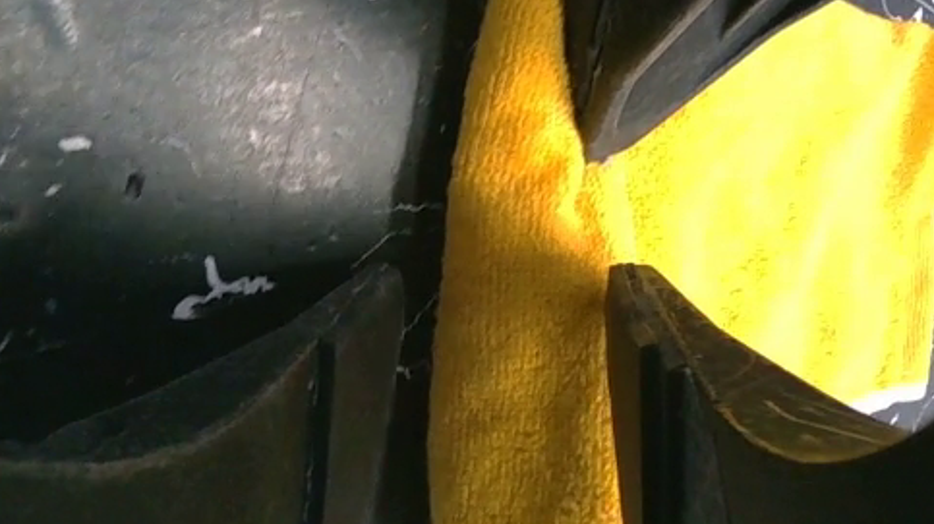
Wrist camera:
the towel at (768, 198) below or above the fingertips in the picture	above
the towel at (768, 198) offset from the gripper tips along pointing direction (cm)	5.1
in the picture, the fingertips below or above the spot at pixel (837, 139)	below
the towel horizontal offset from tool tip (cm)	6.7 to the right
